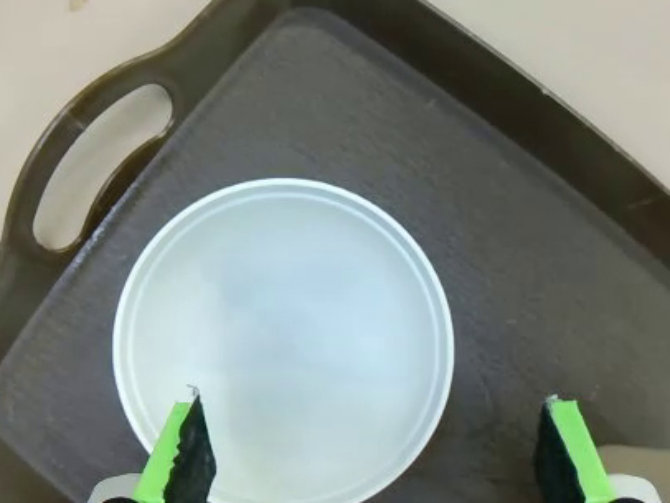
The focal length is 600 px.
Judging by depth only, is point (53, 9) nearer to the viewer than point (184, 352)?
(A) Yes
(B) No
B
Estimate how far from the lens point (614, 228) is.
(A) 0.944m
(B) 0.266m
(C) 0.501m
B
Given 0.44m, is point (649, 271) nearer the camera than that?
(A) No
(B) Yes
B
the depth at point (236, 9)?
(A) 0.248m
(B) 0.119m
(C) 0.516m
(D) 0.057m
A
